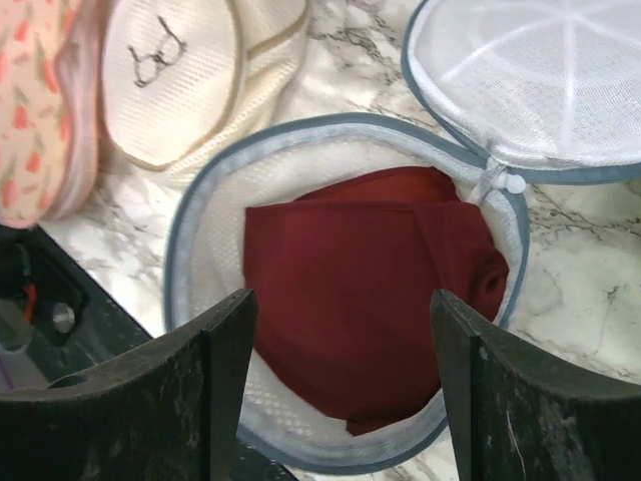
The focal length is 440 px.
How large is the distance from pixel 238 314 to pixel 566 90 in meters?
0.163

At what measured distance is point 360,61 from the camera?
12.08 inches

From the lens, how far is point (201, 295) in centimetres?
24.5

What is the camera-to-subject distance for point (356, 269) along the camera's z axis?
0.217 m

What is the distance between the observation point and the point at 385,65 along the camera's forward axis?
0.298 m

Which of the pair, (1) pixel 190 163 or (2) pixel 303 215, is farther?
(1) pixel 190 163

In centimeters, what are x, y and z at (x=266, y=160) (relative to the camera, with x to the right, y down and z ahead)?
(-2.8, -4.2, 23.2)

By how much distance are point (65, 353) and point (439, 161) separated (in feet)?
1.425

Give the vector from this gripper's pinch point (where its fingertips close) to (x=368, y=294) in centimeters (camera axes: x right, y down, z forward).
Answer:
(1.7, 0.7, 6.6)

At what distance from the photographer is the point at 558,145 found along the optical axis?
170 millimetres

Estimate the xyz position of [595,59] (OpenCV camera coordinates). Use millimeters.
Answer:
(121, -80, 180)

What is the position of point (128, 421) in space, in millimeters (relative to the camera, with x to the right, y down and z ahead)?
(-30, 28, 70)

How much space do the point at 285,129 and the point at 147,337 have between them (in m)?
0.279

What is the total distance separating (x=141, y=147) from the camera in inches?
14.63

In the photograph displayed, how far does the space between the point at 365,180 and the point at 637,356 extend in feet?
0.610

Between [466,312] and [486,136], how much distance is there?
3.77 inches

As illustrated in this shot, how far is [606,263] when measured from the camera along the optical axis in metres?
0.237

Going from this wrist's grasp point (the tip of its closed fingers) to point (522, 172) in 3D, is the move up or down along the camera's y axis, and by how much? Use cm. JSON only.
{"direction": "up", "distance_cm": 4.8}

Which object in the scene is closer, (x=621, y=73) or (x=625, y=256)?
(x=621, y=73)

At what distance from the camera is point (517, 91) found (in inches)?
7.18

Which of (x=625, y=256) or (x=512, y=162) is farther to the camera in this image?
(x=625, y=256)

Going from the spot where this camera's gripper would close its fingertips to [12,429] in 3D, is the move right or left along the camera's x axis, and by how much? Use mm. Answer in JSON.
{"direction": "left", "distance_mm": 41}

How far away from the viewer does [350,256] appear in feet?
0.716

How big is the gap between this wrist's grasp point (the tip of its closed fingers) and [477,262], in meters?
0.073

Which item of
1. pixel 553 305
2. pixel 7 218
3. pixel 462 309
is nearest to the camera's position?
pixel 462 309

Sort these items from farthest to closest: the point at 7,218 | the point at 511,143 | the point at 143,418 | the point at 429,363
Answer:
the point at 7,218, the point at 429,363, the point at 511,143, the point at 143,418

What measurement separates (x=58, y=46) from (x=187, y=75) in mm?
144
